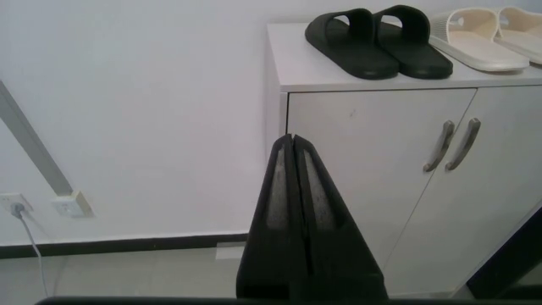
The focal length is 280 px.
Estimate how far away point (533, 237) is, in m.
0.591
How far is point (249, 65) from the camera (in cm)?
51.4
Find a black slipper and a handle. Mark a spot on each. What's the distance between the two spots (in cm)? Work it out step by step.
Black slipper: pixel (345, 42), depth ≈ 34.8 cm
Handle: pixel (475, 123), depth ≈ 33.5 cm
Offset in the image plane ≈ 18.9 cm
Depth offset = 34.8 − 33.5 = 1.3 cm
Straight-line distance = √(offset in the image plane² + depth offset²) = √(18.9² + 1.3²) = 18.9 cm
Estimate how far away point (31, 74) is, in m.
0.490
